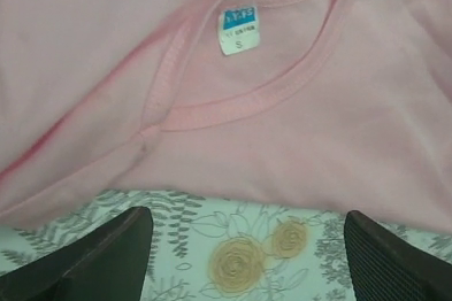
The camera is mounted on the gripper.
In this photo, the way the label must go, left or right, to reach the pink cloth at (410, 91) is right.
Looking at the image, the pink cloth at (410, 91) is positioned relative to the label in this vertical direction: down.
